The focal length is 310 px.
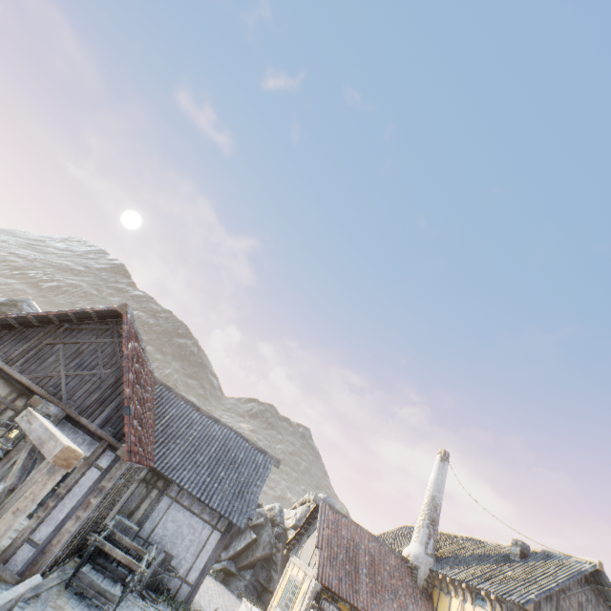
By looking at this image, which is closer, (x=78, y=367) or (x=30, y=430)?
(x=30, y=430)

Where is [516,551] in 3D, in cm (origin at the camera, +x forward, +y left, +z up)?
(1459, -1010, -1174)

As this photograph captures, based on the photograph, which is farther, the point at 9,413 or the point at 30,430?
the point at 9,413

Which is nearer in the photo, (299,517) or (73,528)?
(73,528)

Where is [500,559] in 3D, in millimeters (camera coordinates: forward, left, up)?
(14641, -9356, -12193)

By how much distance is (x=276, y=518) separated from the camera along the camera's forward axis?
21891mm

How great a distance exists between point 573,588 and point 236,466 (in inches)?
584

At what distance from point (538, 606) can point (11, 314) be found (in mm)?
20633

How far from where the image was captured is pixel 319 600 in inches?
492

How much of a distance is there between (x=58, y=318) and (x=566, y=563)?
21608 millimetres

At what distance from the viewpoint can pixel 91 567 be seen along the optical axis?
9.20m

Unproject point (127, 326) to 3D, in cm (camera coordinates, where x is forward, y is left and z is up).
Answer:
(898, 524, -60)

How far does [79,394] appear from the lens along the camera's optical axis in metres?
8.37

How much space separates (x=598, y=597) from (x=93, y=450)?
20.0 m

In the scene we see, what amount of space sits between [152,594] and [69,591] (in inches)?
158

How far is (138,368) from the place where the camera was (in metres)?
10.3

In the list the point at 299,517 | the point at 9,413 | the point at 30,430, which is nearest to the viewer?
the point at 30,430

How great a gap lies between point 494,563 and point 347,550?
693 centimetres

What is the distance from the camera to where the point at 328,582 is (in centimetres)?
1262

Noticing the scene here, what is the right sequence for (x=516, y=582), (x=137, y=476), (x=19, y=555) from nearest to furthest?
(x=19, y=555) → (x=137, y=476) → (x=516, y=582)

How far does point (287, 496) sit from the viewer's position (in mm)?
75438

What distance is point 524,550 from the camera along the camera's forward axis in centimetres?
1455

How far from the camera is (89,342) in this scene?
9.03 metres
